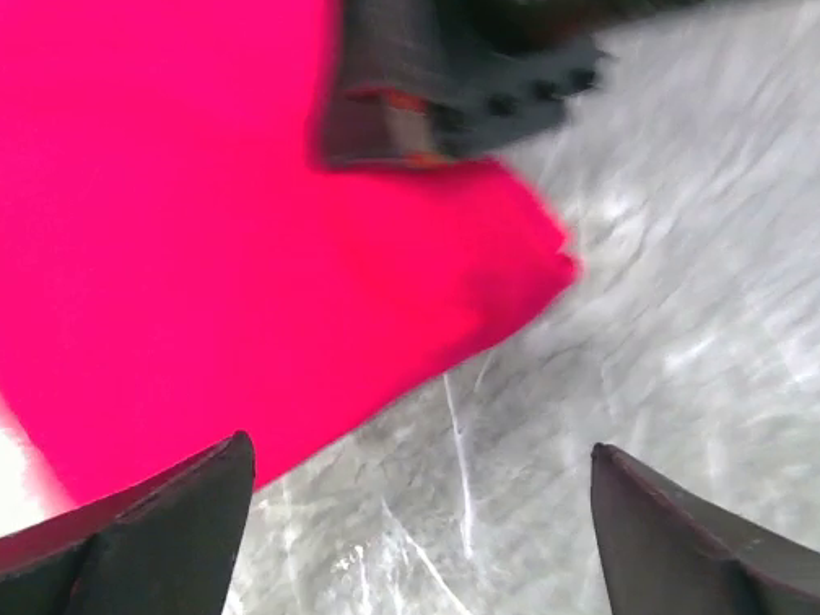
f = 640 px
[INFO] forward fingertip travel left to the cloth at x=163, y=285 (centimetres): 11.2
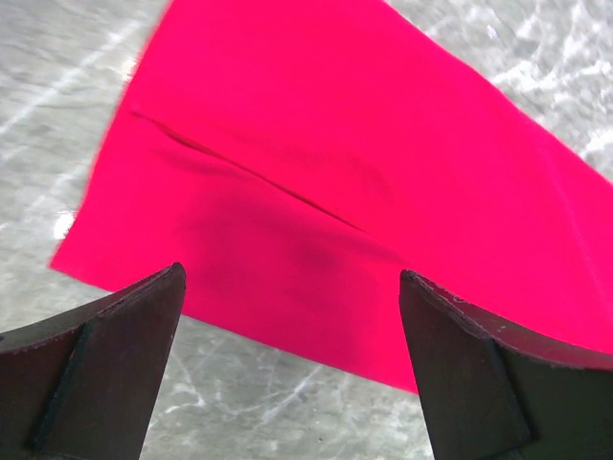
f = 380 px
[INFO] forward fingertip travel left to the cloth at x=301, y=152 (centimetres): 10.3
